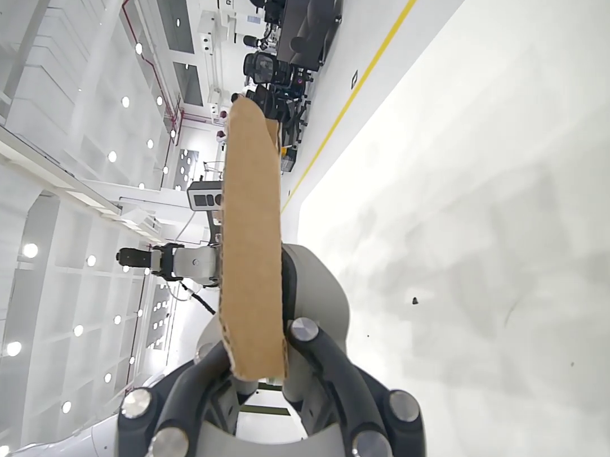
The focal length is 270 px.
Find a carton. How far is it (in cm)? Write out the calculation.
Position in the image: (251, 231)
Edges: (245, 98), (254, 380)
Apparent size = √((254 − 245)² + (380 − 98)²) = 282 px
True size ≈ 9.4 cm
Depth = focal length × true size / apparent size = 270 × 9.4 / 282 = 9.0 cm
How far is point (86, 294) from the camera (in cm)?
530.4
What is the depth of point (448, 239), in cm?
23.5
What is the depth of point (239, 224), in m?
0.084
